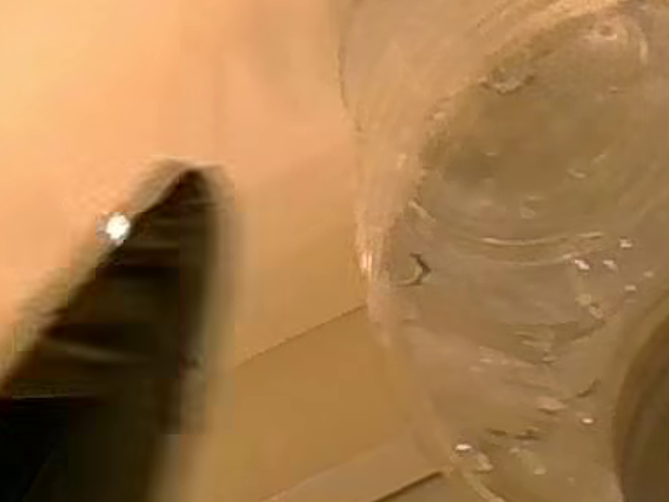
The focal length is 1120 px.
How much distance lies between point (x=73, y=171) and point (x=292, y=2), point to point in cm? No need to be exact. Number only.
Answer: 6
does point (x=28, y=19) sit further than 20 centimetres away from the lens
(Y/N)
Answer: Y
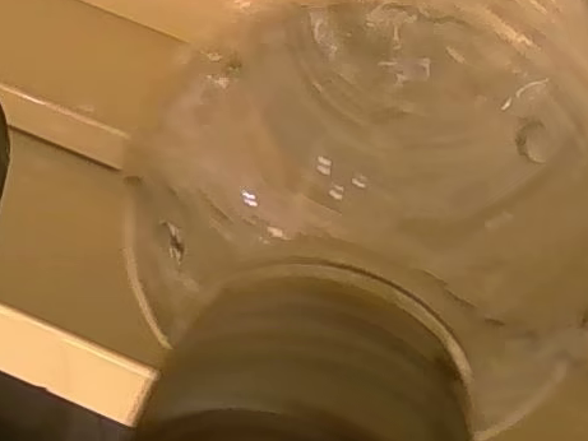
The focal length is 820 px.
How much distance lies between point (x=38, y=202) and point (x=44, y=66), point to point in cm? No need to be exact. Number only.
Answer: 5
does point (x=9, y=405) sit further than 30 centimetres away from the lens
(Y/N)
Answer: Y
